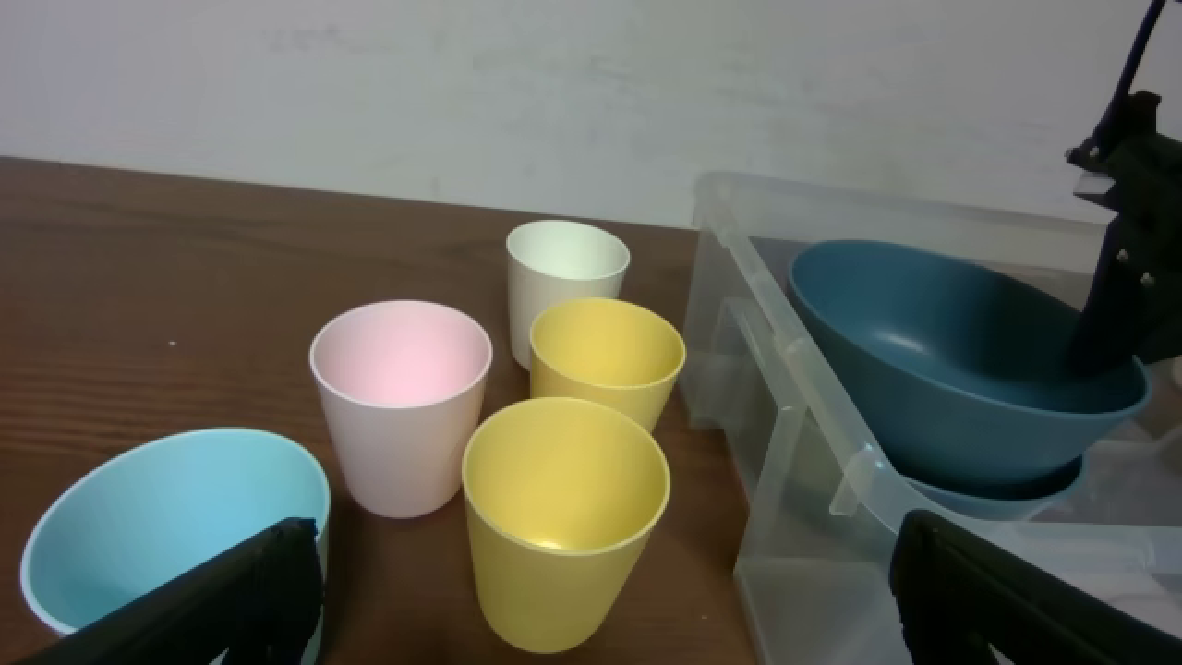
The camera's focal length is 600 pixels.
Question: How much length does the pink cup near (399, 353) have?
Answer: approx. 10.0 cm

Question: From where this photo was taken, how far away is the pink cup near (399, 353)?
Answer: approx. 29.4 cm

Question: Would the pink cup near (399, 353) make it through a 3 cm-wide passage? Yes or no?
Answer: no

